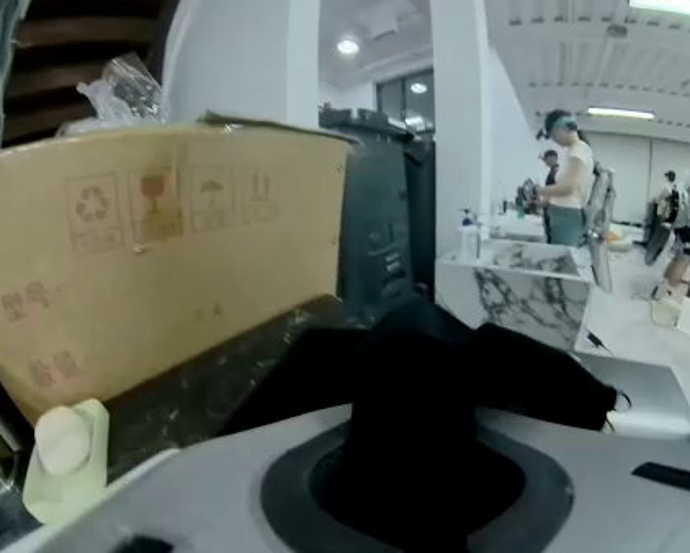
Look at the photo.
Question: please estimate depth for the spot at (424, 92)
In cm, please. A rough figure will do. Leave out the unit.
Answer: 410

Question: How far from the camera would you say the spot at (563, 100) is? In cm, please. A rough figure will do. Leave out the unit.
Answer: 271

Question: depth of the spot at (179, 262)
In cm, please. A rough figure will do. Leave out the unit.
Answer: 26

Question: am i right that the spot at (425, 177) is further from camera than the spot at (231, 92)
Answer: Yes.

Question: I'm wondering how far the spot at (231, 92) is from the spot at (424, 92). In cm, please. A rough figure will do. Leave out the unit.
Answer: 495

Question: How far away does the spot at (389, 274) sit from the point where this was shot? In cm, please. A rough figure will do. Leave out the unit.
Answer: 111

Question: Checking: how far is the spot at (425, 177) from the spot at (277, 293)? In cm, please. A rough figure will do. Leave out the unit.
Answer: 129

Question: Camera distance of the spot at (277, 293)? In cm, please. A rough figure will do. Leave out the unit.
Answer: 38

